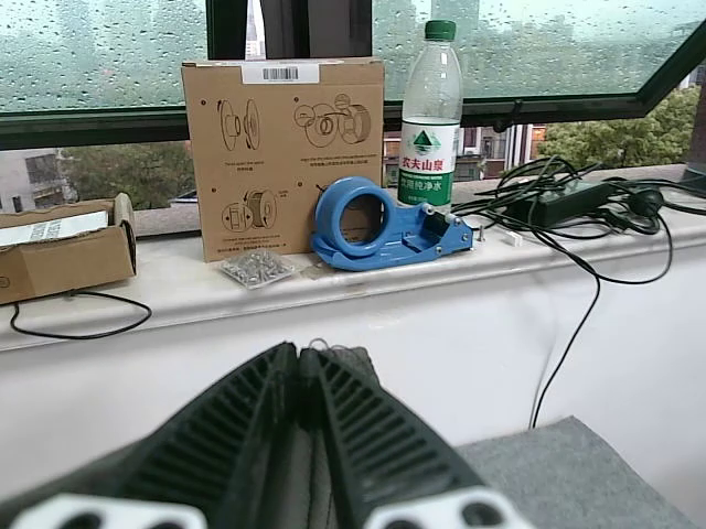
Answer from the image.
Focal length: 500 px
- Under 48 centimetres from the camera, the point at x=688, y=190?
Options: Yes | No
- No
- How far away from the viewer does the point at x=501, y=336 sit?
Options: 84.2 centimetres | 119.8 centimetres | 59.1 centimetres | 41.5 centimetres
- 59.1 centimetres
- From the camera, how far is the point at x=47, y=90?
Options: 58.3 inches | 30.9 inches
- 30.9 inches
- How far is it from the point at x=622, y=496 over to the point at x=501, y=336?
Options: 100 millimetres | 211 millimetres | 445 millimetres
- 211 millimetres
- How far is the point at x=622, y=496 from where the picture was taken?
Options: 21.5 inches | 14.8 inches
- 21.5 inches
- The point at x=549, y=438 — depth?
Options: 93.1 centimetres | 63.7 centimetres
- 63.7 centimetres
